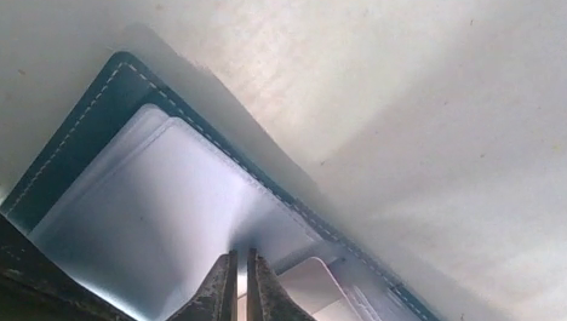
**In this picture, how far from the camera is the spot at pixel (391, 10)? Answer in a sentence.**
The photo places the spot at pixel (391, 10) at a depth of 11.6 centimetres.

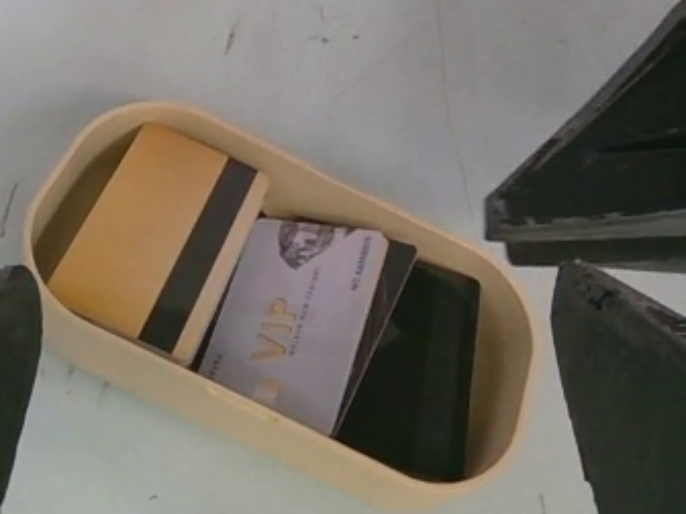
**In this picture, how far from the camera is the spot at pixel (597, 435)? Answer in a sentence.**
The photo places the spot at pixel (597, 435) at a depth of 13.3 centimetres.

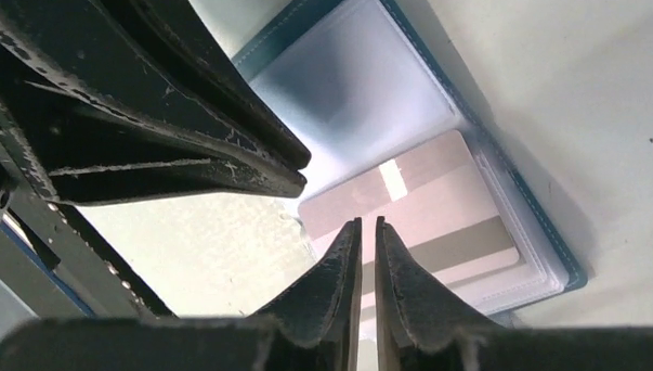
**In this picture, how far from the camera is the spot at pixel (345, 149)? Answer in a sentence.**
The photo places the spot at pixel (345, 149) at a depth of 18.8 centimetres.

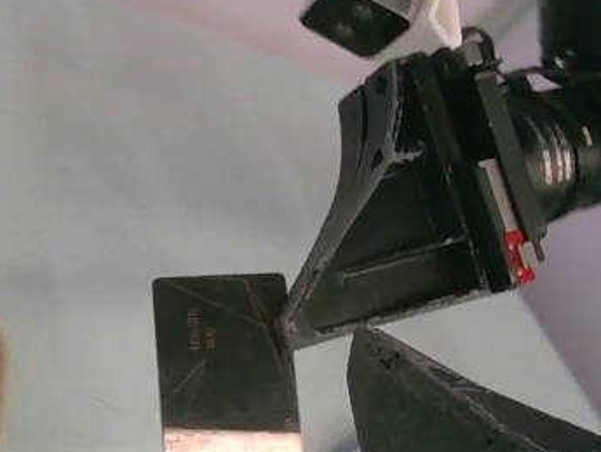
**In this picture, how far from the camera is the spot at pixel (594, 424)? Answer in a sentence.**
The photo places the spot at pixel (594, 424) at a depth of 78.3 centimetres.

